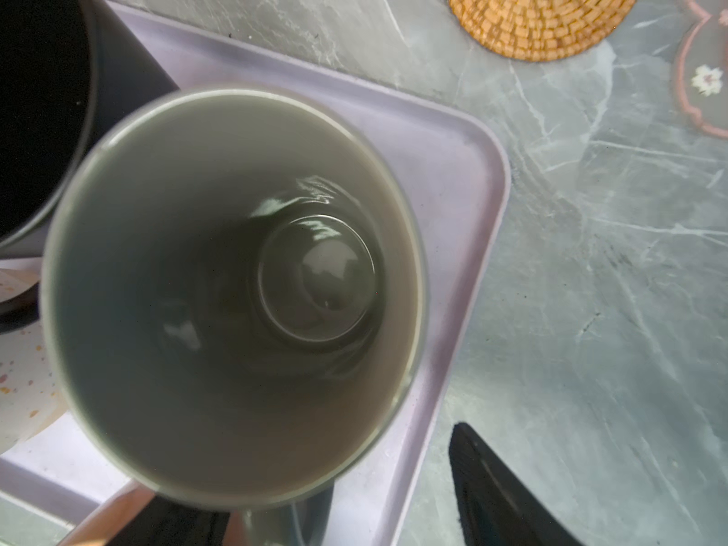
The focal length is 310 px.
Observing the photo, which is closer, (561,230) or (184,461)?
(184,461)

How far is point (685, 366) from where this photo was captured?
175mm

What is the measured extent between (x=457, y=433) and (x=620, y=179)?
6.46 inches

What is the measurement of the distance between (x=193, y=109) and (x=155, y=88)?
5.7cm

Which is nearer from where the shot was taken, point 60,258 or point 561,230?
point 60,258

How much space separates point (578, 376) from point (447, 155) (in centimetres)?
13.2

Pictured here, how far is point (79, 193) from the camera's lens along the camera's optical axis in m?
0.059

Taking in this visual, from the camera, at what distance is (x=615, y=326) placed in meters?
0.175

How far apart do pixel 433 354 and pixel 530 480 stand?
83 millimetres

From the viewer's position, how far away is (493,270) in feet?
0.573

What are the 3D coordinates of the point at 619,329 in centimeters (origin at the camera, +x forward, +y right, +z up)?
(17.5, 13.6, -2.8)

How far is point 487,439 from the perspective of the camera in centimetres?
17.6

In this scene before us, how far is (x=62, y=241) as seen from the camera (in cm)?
5.9

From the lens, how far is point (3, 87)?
101 millimetres

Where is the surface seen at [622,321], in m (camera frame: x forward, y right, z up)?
(0.174, 0.137, -0.024)

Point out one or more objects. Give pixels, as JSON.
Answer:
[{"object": "grey mug", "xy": [229, 292]}]

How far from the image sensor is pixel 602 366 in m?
0.175
